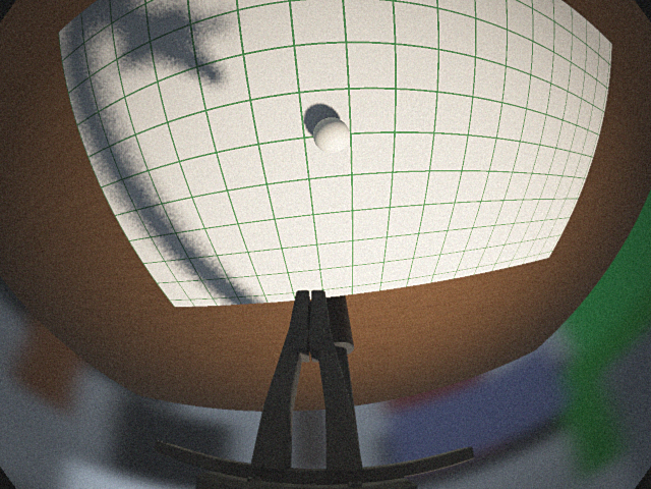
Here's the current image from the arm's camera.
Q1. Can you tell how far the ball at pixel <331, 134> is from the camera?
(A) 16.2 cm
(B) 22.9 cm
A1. B

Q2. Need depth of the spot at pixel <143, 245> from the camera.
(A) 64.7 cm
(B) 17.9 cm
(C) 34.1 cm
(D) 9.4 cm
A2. C

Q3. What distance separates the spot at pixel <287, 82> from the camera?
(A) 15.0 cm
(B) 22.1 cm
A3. B

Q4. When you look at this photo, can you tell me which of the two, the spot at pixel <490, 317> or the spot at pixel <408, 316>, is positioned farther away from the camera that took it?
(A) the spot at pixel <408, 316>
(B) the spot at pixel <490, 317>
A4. B

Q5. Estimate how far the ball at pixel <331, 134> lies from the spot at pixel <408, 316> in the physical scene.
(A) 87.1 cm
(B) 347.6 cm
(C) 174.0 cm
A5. C

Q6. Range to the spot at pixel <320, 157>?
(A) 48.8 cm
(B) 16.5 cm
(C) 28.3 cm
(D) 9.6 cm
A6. C

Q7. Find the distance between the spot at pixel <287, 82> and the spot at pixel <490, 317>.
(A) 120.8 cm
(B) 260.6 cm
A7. B

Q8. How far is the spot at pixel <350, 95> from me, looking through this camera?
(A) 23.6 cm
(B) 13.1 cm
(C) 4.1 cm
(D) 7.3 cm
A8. A

